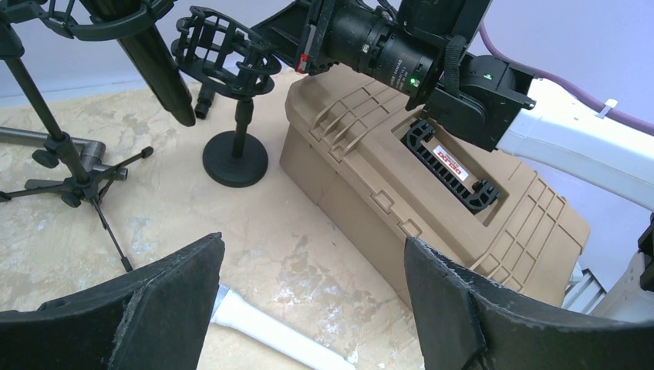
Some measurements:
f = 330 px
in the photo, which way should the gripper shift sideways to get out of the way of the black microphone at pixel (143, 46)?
right
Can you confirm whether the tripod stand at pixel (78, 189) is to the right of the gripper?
no
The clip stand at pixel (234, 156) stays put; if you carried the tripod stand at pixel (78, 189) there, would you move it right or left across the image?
right
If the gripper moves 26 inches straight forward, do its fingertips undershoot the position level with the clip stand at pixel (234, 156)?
no
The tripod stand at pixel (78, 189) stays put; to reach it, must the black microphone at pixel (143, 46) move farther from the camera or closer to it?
farther
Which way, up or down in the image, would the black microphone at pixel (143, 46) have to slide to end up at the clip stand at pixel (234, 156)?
down
